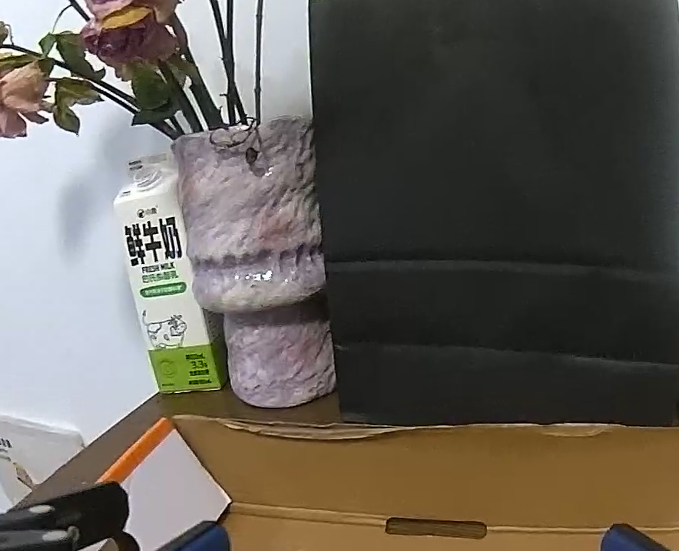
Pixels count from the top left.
<question>Please compare point 545,161 and point 77,64 and say which is nearer to the camera. Tell me briefly.</question>
<answer>That's point 545,161.</answer>
<question>Quick one: depth of point 359,410, in cm? Tell me briefly.</question>
<answer>Roughly 44.5 centimetres.</answer>
<question>Tell me by how much point 42,272 is farther from the camera than point 286,407. (Unit: cm) Tell me briefly.</question>
<answer>Around 29.2 centimetres, I think.</answer>
<question>Work out whether point 122,394 or point 11,377 is the more distant one. Tell me briefly.</question>
<answer>Point 11,377.</answer>
<question>Can you measure point 122,394 to point 286,407, in cm? Tell me briefly.</question>
<answer>Around 39.3 centimetres.</answer>
